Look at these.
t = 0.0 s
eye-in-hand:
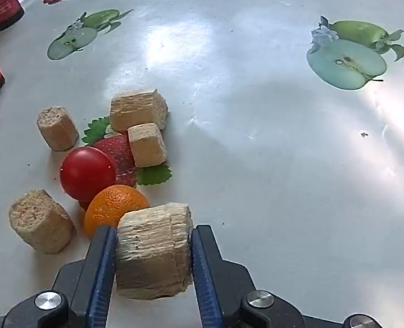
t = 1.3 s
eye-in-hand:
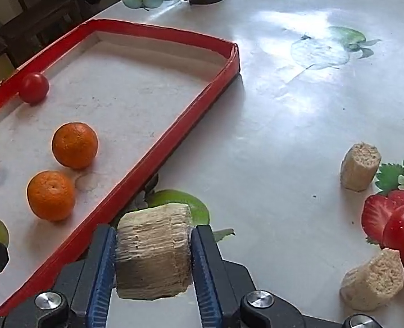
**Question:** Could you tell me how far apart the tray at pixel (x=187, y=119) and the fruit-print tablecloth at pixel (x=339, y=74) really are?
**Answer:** 14.9 cm

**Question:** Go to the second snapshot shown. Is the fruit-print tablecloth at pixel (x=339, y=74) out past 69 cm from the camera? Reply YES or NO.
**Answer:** NO

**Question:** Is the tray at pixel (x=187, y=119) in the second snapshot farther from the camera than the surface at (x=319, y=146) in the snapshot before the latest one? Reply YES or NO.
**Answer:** YES

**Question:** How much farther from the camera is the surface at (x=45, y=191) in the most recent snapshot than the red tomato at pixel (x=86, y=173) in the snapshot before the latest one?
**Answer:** 2.9 cm

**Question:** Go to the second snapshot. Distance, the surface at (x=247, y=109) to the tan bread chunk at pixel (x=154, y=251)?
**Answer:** 18.8 cm

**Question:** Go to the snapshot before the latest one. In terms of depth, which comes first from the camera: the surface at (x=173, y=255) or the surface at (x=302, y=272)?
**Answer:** the surface at (x=173, y=255)

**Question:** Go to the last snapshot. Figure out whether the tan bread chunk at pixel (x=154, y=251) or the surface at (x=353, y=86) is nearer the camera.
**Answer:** the tan bread chunk at pixel (x=154, y=251)

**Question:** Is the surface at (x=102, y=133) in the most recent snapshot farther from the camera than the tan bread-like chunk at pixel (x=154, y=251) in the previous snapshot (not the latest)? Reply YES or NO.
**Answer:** YES

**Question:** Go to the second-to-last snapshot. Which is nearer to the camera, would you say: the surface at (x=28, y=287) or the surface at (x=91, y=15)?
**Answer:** the surface at (x=28, y=287)

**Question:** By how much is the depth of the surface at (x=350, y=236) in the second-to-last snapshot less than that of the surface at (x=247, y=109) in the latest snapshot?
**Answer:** 12.5 cm

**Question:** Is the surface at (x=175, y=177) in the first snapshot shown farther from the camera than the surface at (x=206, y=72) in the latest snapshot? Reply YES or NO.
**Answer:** NO

